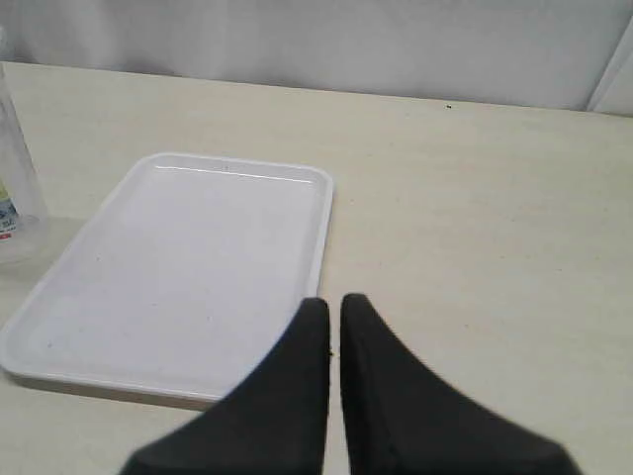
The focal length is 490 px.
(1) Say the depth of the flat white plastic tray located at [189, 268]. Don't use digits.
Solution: sixteen inches
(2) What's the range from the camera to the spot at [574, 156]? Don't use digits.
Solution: twenty-three inches
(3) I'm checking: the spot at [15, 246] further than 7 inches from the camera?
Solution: yes
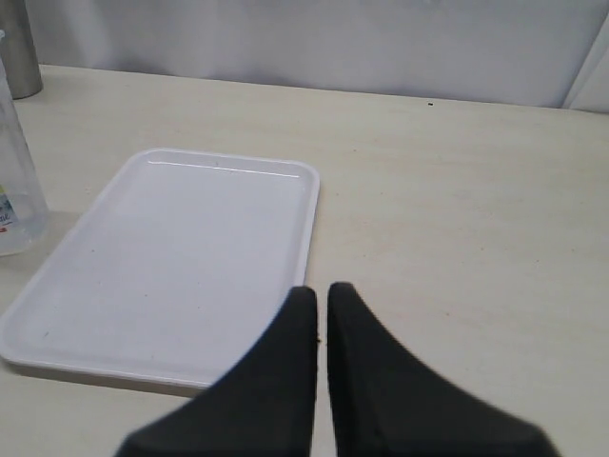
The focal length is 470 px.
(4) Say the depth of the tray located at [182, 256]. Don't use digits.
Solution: sixteen inches
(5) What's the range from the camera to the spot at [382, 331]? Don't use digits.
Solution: four inches
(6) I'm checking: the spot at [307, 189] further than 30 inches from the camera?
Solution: no
